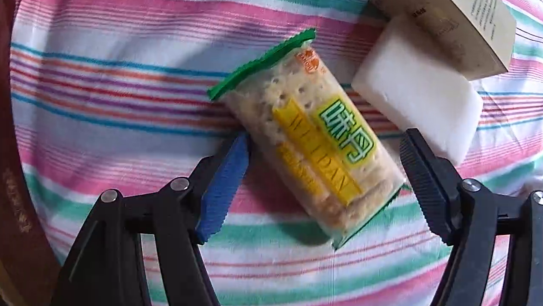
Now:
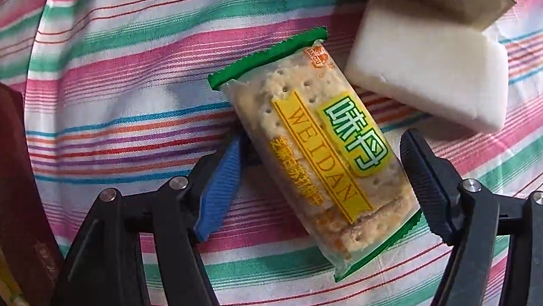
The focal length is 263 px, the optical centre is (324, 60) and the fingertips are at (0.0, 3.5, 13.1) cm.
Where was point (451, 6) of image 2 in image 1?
[454, 52]
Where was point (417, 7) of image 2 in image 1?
[430, 45]
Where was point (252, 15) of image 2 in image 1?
[285, 0]
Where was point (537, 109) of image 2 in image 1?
[489, 158]
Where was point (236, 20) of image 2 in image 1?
[269, 0]
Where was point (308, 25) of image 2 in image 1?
[332, 26]
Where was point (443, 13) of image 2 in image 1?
[445, 55]
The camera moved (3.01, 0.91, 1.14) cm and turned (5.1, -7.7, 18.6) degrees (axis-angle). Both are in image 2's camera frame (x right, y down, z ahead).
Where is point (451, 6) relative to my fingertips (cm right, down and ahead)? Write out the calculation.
Match in image 1: (454, 52)
Lens distortion: large, but it mostly cancels out here
Corrected for the turn = (454, 52) rotated by (-5.1, 7.7, -18.6) degrees = (493, 25)
Disparity in x = 493 - 451 = 42 px
Pixels from centre = 493 - 324 = 169 px
Depth = (focal length * move right - pixels from centre * move ahead) / disparity = (263 * 3.01 - 169 * 1.14) / 42 = (791.63 - 192.66) / 42 = 598.97 / 42 = 14.3 cm
Right of the camera: about 7.6 cm
Down from the camera: about -3.3 cm
From the fingertips = (right, down, depth) - fingertips = (7.6, -3.3, 14.3) - (0.0, 3.5, 13.1) = (7.6, -6.8, 1.2) cm
Would the fingertips close on that exact spot? no
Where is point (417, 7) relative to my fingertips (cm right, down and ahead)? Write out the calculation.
Match in image 1: (430, 45)
Lens distortion: small
Corrected for the turn = (430, 45) rotated by (-5.1, 7.7, -18.6) degrees = (465, 27)
Disparity in x = 465 - 417 = 48 px
Pixels from centre = 465 - 324 = 141 px
Depth = (focal length * move right - pixels from centre * move ahead) / disparity = (263 * 3.01 - 141 * 1.14) / 48 = (791.63 - 160.74) / 48 = 630.89 / 48 = 13.1 cm
Right of the camera: about 4.9 cm
Down from the camera: about -2.8 cm
From the fingertips = (right, down, depth) - fingertips = (4.9, -2.8, 13.1) - (0.0, 3.5, 13.1) = (4.9, -6.3, 0.0) cm
Would the fingertips close on that exact spot? no
